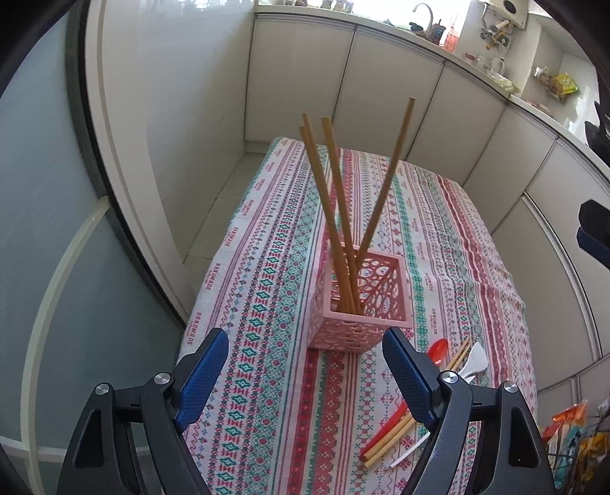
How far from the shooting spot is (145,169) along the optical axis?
0.219 meters

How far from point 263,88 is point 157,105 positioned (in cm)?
66.9

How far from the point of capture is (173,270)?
1.162 ft

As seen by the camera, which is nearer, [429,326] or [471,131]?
[429,326]

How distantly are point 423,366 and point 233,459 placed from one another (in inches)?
8.35

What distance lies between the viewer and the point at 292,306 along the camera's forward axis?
0.282 meters

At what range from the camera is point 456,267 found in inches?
15.14

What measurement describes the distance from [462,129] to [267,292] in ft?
3.930

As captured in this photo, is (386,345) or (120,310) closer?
(386,345)

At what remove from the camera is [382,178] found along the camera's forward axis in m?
0.515

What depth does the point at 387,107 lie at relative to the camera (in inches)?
32.18

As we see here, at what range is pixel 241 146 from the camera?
100.2 centimetres

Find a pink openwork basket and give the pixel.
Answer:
(360,308)

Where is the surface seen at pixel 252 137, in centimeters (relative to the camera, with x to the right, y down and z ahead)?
(-26.2, -63.6, 100.7)

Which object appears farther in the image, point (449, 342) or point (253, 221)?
point (253, 221)

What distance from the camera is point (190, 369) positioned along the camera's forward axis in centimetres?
7.5

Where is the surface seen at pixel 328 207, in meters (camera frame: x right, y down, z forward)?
(0.018, -0.049, 0.191)

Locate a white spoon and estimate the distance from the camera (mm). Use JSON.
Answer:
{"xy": [475, 360], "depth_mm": 262}

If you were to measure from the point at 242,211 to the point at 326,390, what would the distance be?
29.4 centimetres
